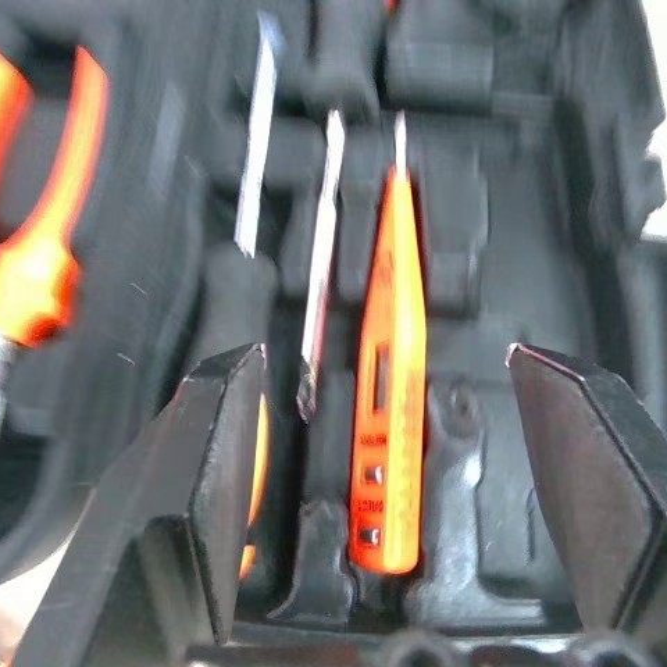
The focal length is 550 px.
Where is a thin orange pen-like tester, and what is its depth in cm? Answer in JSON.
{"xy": [386, 402], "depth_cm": 13.2}
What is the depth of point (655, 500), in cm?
6.3
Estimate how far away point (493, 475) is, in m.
0.14
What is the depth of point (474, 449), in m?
0.13
